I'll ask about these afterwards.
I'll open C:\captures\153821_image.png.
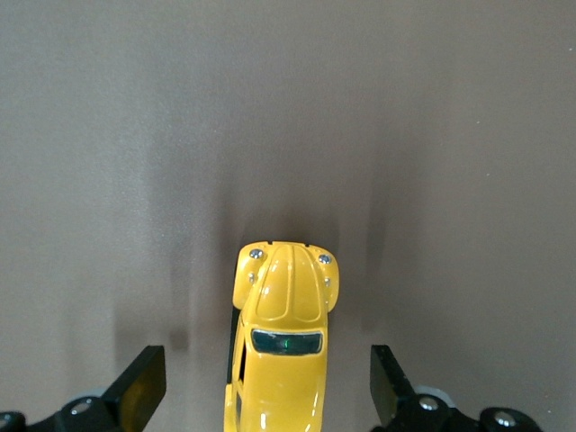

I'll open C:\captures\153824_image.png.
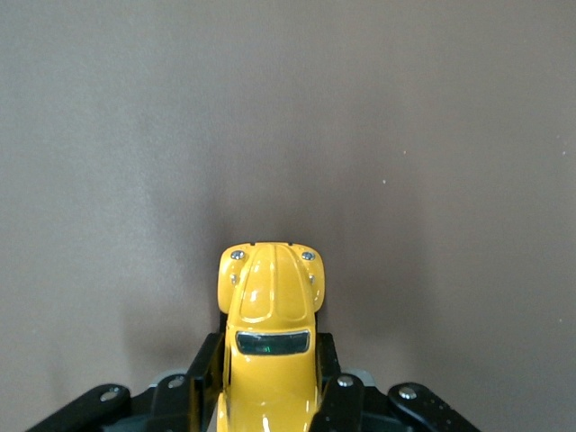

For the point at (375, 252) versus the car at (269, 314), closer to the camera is the car at (269, 314).
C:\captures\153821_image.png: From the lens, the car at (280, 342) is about 14.3 centimeters away.
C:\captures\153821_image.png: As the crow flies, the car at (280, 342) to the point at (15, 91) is 15.6 centimeters.
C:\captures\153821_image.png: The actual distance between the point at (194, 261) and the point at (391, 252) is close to 9.9 centimeters.
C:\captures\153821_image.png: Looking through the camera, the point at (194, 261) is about 16.7 centimeters away.
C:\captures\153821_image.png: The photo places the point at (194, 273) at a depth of 16.7 centimeters.
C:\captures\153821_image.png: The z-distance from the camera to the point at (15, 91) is 14.9 centimeters.
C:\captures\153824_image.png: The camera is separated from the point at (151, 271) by 16.1 centimeters.
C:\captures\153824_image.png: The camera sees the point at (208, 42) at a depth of 16.2 centimeters.
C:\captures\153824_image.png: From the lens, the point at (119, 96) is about 15.7 centimeters away.
